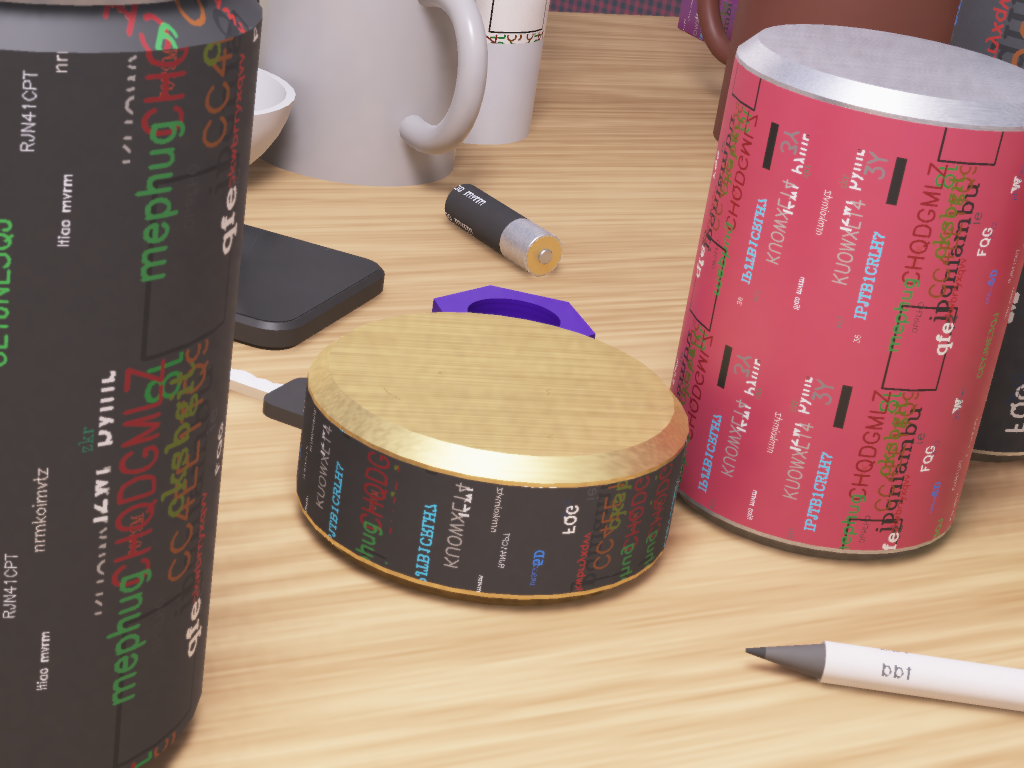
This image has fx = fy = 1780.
How far does the camera sit from the battery at (503, 230) (cm)? Roughly is fine.
=> 57 centimeters
